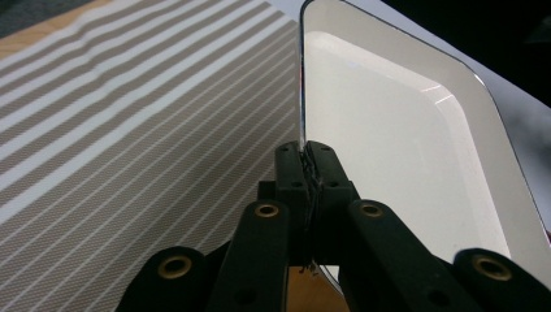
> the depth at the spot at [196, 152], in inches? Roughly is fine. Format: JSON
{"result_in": 10}
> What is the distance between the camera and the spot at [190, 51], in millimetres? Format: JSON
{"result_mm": 305}
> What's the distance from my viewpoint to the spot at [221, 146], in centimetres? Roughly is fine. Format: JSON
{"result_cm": 26}
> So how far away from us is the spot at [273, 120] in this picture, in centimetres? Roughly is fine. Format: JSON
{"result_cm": 28}
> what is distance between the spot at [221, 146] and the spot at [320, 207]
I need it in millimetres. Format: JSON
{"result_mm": 192}
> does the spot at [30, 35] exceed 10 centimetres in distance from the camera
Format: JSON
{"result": true}
